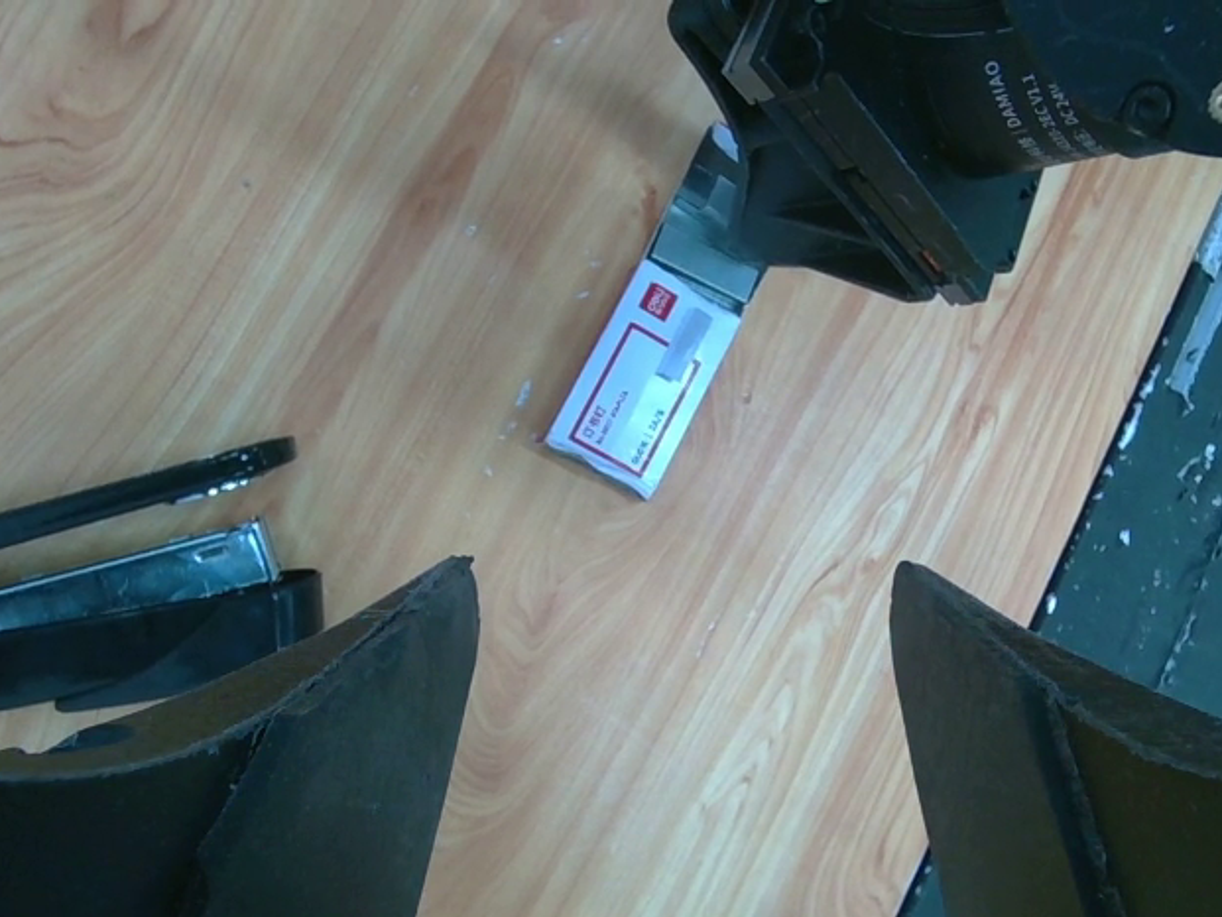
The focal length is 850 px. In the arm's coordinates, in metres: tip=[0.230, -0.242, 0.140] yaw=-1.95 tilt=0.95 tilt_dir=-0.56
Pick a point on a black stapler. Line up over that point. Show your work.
Black stapler: at (121, 630)
Going straight down, the gripper lands at: (578, 545)
Gap right in the picture ~ -0.122 m
Gap up in the picture ~ -0.022 m
Picture right, in the arm's axes = (cos(yaw), sin(yaw)) = (cos(-1.95), sin(-1.95)) = (-0.370, -0.929)
Picture up, in the arm's axes = (-sin(yaw), cos(yaw)) = (0.929, -0.370)
Move = gap right * picture right + gap up * picture up = -0.122 * (-0.370, -0.929) + (-0.022) * (0.929, -0.370) = (0.025, 0.121) m
Goal = tip + move = (0.230, -0.242) + (0.025, 0.121) = (0.255, -0.121) m
Distance to move = sqrt(0.025**2 + 0.121**2) = 0.124 m
Lined up before the move (within 0.02 m)? 0.124 >= 0.02, so no
